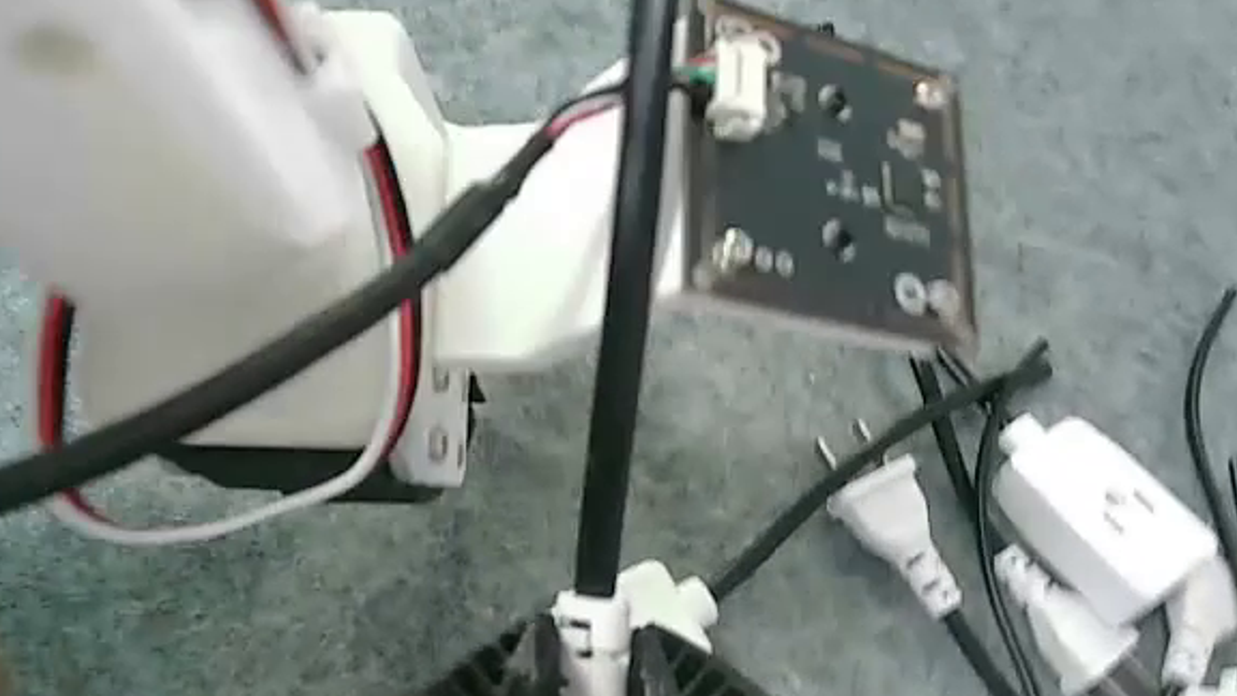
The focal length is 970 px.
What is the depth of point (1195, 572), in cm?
25.9
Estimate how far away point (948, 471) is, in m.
0.27
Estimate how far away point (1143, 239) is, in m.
0.31
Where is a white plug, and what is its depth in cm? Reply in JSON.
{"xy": [1089, 510], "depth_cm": 24.9}
